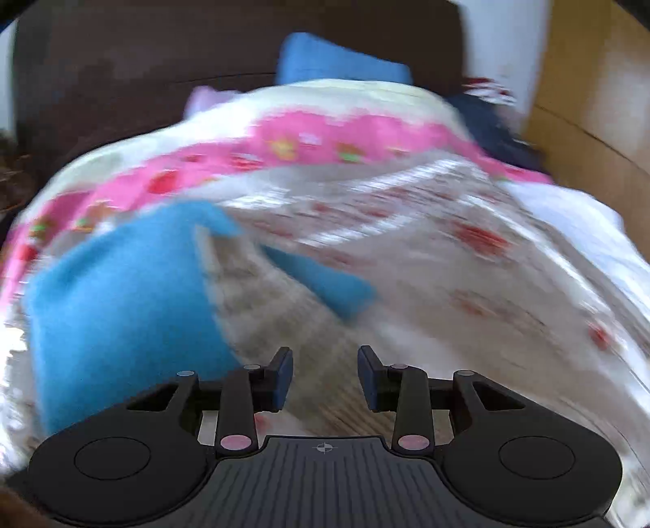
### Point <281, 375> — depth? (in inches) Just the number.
3.7

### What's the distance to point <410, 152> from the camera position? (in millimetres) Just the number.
613

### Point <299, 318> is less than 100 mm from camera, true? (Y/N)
N

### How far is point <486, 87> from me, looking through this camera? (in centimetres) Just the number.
105.8

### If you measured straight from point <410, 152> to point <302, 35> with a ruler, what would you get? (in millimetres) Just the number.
437

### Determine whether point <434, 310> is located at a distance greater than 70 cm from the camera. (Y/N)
N

